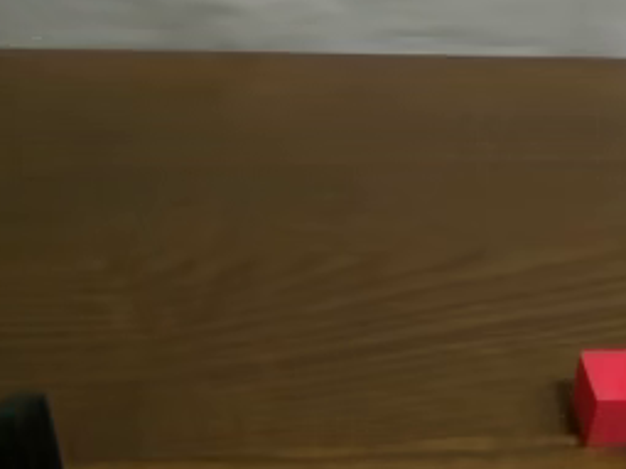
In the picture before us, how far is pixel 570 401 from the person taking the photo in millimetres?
330

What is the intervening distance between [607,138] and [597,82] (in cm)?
9.4

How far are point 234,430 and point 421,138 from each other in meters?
0.254

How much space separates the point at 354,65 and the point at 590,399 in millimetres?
367

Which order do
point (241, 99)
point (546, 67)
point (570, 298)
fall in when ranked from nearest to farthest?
point (570, 298) < point (241, 99) < point (546, 67)

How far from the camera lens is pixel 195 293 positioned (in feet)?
1.296

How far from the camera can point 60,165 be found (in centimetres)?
49.0

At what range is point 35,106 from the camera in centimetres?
55.3

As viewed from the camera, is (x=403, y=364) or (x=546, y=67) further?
(x=546, y=67)

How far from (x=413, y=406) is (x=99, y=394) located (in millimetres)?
128

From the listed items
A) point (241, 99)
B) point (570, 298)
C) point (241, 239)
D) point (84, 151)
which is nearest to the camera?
point (570, 298)

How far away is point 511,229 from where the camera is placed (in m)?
0.430

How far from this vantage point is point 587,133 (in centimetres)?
52.0

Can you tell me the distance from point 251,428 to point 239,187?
17.7cm

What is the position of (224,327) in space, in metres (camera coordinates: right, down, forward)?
(-0.038, 0.041, 0.375)

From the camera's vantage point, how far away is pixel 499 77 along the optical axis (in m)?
0.591

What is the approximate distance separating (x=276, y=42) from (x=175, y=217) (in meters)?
0.236

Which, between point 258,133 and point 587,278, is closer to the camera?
point 587,278

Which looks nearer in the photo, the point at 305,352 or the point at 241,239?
the point at 305,352

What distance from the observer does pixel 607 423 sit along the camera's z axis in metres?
0.305

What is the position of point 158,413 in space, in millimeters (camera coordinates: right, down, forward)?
(-59, 70, 336)

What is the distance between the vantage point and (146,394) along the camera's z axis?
34.5 cm

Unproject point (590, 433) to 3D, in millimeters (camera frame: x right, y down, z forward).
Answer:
(109, 78, 309)
